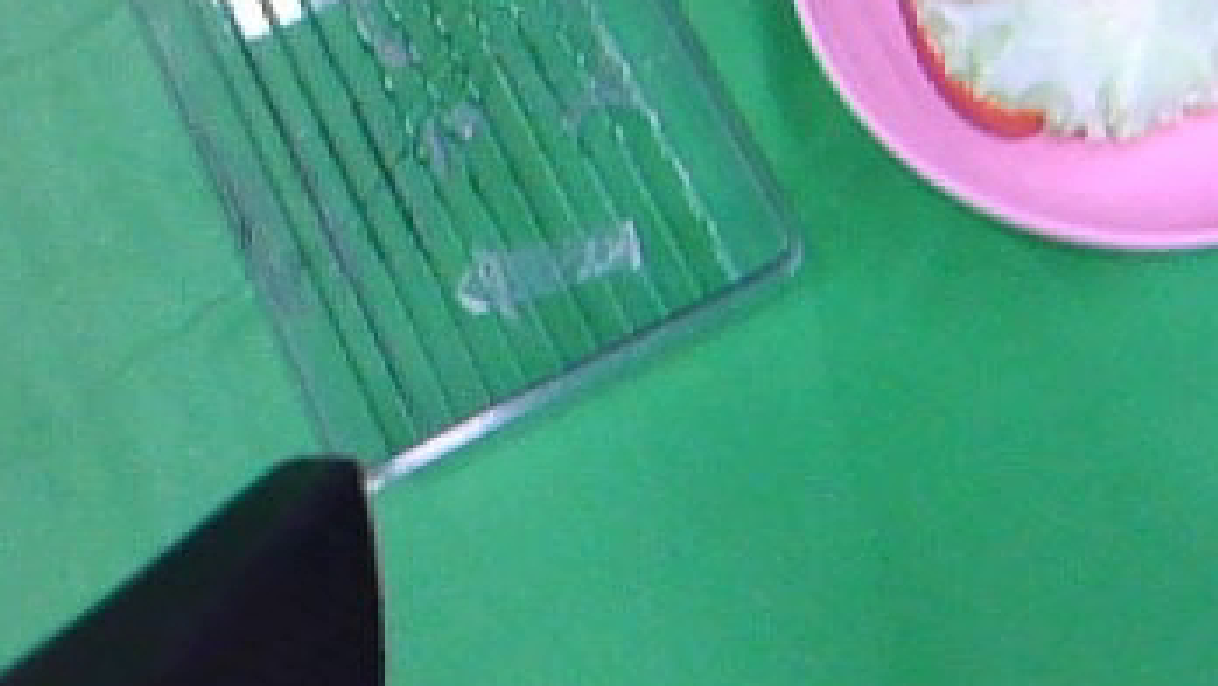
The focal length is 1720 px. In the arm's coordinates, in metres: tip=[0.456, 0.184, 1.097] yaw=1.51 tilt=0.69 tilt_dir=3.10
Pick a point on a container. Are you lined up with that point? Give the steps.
Container: at (491, 176)
Spot straight below the gripper: (837, 669)
Error right in the picture: about -0.105 m
Error up in the picture: about 0.138 m
Picture right, in the arm's axes = (cos(yaw), sin(yaw)) = (cos(1.51), sin(1.51)) = (0.061, 0.998)
Picture up, in the arm's axes = (-sin(yaw), cos(yaw)) = (-0.998, 0.061)
Move = error right * picture right + error up * picture up = -0.105 * (0.061, 0.998) + 0.138 * (-0.998, 0.061) = (-0.144, -0.096) m
New position = tip + move = (0.456, 0.184) + (-0.144, -0.096) = (0.312, 0.088) m
Distance to move = sqrt((-0.144)^2 + (-0.096)^2) = 0.173 m
Lined up (within 0.02 m)? 0.173 >= 0.02, so no
